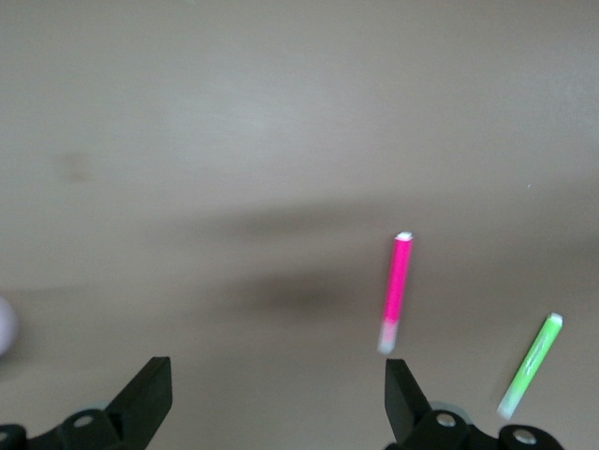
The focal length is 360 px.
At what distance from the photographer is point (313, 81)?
35.0cm

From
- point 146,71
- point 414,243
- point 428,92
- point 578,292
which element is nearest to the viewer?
point 146,71

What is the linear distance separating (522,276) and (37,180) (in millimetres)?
516

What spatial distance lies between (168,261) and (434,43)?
0.342 m

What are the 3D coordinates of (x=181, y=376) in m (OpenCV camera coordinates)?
(-0.133, 0.161, 0.395)

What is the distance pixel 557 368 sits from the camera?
1.415ft

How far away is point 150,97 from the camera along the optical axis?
34.1cm

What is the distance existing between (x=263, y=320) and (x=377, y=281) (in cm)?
13.0

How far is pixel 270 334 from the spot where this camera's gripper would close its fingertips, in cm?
23.7

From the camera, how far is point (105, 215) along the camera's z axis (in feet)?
1.172

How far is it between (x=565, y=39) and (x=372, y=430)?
18.50 inches

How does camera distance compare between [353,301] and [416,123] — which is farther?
[353,301]

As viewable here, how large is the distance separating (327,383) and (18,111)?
415mm

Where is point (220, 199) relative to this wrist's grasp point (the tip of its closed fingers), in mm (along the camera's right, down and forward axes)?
(-72, -92, 199)

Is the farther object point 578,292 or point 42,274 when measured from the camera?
point 578,292

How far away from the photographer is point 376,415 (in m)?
0.423

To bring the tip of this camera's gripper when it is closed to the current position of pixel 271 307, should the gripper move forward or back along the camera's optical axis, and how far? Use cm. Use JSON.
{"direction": "forward", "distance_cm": 22.4}

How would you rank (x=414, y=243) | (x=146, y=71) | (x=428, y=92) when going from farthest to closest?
(x=414, y=243) > (x=428, y=92) > (x=146, y=71)

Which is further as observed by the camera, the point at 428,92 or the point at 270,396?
the point at 270,396

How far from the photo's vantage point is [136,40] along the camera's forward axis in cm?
33.1

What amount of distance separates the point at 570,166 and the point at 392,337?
26.6cm

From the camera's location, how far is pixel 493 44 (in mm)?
357

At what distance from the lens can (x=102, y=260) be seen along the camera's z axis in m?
0.365

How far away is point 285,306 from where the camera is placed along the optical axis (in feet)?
1.278

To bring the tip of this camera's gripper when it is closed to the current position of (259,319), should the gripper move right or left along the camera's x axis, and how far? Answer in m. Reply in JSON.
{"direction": "left", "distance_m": 0.036}

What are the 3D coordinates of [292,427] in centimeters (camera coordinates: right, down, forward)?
(-1.1, 22.9, 41.7)

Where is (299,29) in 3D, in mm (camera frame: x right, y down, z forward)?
(-3, -188, 340)
